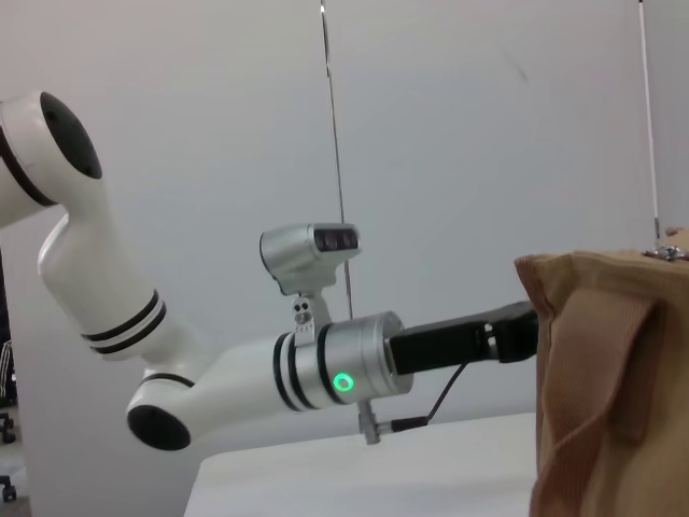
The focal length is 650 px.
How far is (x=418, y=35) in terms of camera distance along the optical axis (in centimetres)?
78.5

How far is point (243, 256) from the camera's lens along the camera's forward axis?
786mm

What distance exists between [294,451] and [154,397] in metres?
0.286

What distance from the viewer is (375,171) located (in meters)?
0.792

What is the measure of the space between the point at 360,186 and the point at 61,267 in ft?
1.294

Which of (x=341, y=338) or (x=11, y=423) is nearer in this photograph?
(x=341, y=338)

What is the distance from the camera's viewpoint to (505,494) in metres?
0.639

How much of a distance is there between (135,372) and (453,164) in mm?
460

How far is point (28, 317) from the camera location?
2.526 feet

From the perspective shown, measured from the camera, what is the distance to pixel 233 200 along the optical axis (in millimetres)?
780

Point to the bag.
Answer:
(602, 376)

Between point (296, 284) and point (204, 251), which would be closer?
point (296, 284)

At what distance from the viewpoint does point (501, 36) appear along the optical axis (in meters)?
0.793

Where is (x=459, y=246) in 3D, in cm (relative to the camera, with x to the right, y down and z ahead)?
(13.3, -1.7, 80.8)

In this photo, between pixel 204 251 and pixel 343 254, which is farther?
pixel 204 251

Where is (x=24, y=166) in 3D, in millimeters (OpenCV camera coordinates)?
(-215, -62, 432)

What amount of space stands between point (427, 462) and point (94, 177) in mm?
462

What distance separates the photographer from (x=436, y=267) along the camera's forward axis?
0.807m
